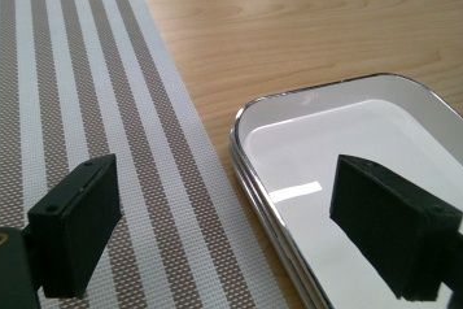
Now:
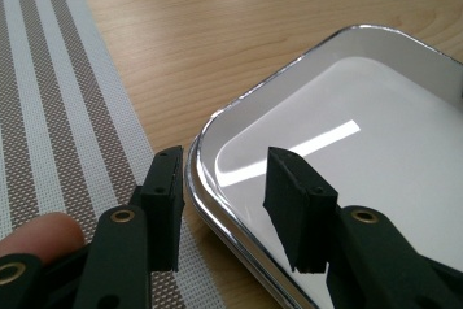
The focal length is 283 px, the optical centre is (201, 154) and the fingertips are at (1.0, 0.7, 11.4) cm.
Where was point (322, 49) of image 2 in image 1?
[360, 83]
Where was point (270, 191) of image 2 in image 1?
[343, 203]
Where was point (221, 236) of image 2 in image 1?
[276, 244]
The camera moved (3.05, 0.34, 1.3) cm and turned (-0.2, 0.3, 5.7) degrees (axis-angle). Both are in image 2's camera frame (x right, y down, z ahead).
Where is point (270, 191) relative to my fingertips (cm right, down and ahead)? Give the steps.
Same point in image 1: (343, 203)
Lens distortion: small
Corrected for the turn = (343, 203) rotated by (0.2, -0.3, -5.7) degrees = (345, 188)
Shift in x = 345 - 270 = 75 px
Pixels from centre = 345 - 201 = 144 px
Depth = (focal length * move right - pixels from centre * move ahead) / shift = (283 * 3.05 - 144 * 1.3) / 75 = (863.15 - 187.2) / 75 = 675.95 / 75 = 9.0 cm
Right of the camera = (x - centre x) * depth / focal length = (270 - 201) * 9.0 / 283 = 2.2 cm
Down from the camera = (y - centre y) * depth / focal length = (191 - 154) * 9.0 / 283 = 1.2 cm
From the fingertips = (right, down, depth) - fingertips = (2.2, 1.2, 9.0) - (1.0, 0.7, 11.4) = (1.2, 0.5, -2.4) cm
If I closed now, would that point be between the fingertips? yes
